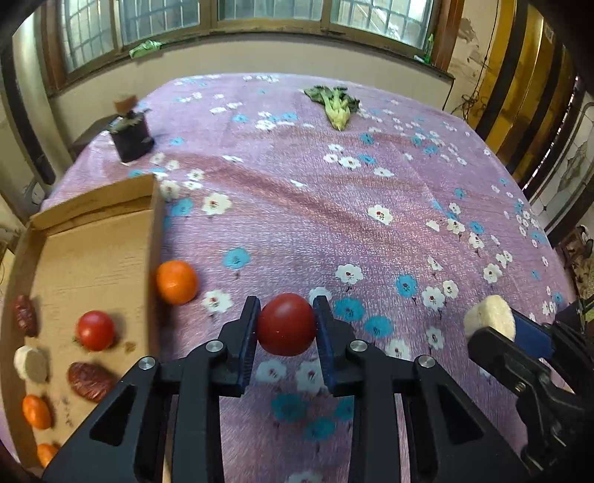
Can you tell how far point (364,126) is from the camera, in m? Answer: It's 0.33 m away.
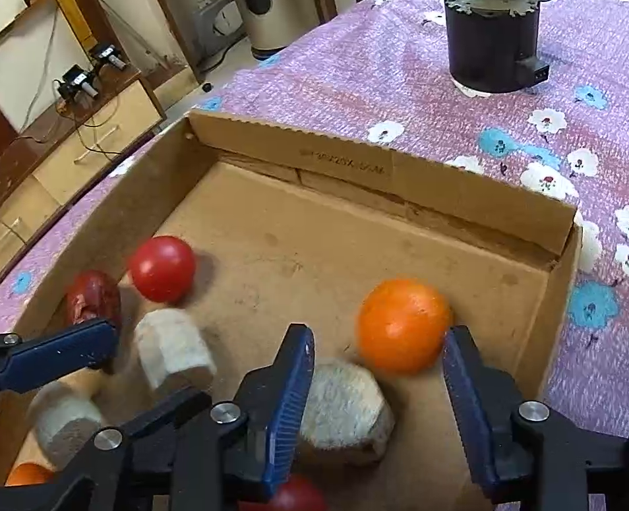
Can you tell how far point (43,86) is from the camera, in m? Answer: It's 1.49 m away.
